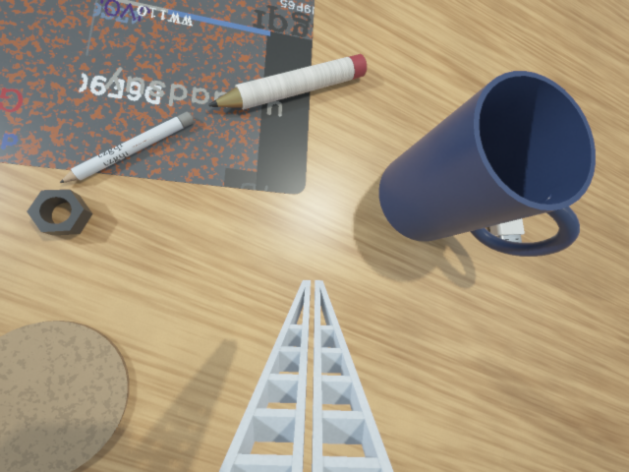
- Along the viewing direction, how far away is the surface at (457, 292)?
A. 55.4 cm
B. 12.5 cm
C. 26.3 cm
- C. 26.3 cm
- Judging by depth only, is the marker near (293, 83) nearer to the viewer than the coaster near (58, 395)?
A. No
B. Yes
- A. No
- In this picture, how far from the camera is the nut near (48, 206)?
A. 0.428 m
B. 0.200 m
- B. 0.200 m
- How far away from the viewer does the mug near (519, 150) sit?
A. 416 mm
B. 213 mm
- B. 213 mm
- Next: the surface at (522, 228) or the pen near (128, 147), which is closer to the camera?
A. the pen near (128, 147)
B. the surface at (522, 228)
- A. the pen near (128, 147)
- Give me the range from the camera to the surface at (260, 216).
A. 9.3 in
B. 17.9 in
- A. 9.3 in
